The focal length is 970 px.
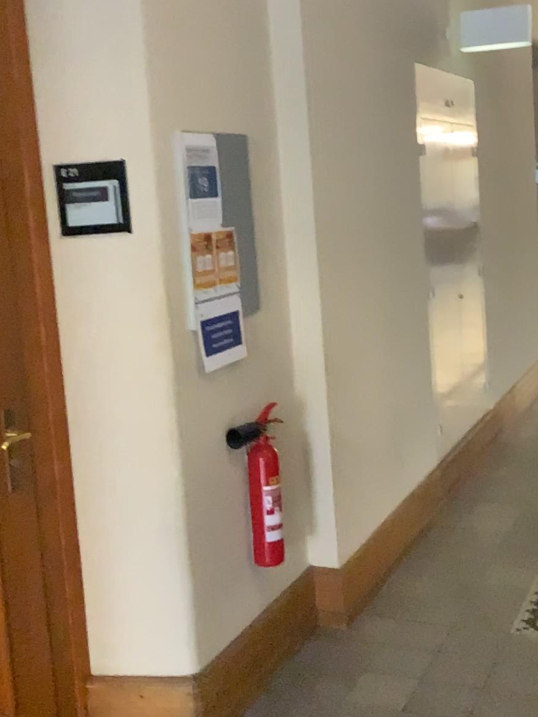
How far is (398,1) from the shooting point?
4441 millimetres

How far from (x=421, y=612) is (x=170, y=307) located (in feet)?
5.43

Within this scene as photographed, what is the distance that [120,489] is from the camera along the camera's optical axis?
9.54 ft

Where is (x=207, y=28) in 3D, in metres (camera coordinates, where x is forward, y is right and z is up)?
(3.05, -0.20, 1.06)

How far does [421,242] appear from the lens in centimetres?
485

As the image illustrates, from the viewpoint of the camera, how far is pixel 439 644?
3446 millimetres

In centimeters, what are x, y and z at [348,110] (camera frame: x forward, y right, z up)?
(387, 32, 101)

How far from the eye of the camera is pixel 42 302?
2819 millimetres

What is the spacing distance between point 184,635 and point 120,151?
1.44m

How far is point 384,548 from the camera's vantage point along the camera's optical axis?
4151 mm

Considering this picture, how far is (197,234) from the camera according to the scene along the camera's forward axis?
2.99 meters

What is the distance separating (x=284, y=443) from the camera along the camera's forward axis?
3603mm

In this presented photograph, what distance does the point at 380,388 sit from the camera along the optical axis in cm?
418

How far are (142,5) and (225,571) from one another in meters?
1.77

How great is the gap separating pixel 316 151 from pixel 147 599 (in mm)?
1716

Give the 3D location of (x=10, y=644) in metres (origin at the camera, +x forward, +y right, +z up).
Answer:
(2.70, -0.70, -0.77)
